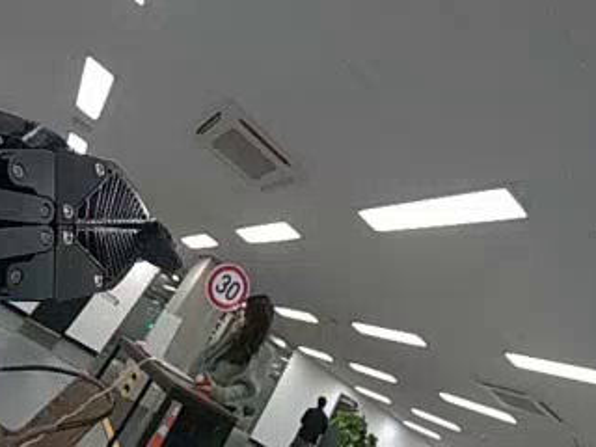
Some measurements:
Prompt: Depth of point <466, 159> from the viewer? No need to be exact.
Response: Maybe 243 cm.

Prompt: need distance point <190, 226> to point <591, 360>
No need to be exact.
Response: My estimate is 488 cm.

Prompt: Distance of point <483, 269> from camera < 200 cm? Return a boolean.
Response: false

